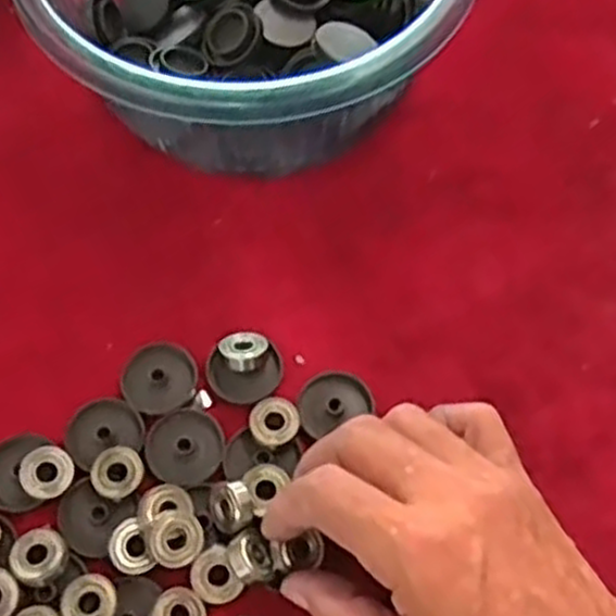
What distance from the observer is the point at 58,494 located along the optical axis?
1.135ft

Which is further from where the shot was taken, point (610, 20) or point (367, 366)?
point (610, 20)

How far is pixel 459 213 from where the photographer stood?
1.370 feet

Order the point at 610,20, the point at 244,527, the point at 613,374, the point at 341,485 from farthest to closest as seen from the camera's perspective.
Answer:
the point at 610,20, the point at 613,374, the point at 244,527, the point at 341,485

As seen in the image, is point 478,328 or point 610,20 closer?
point 478,328

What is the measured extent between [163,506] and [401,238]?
0.172 metres

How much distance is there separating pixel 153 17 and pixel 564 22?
0.746 feet

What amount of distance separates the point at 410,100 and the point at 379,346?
5.50 inches

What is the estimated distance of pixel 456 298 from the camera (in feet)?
1.301

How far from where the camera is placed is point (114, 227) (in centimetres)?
41.7

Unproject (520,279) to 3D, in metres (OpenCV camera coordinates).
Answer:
(0.101, -0.013, 0.400)

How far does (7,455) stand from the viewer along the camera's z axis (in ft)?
1.162

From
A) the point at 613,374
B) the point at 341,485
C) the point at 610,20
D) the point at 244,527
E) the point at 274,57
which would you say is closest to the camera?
the point at 341,485

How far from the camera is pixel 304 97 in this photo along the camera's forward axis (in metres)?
0.341

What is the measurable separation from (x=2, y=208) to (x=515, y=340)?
0.260 metres

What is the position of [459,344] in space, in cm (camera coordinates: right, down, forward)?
(6.9, 1.7, 38.2)

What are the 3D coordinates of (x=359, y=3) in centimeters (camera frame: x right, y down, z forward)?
(2.7, -15.9, 44.3)

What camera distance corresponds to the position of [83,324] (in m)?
0.396

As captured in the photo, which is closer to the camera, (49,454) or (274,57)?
(49,454)

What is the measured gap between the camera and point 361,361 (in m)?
0.380

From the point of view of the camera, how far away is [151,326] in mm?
392

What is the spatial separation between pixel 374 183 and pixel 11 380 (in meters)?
0.198

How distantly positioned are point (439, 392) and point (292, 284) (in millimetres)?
87
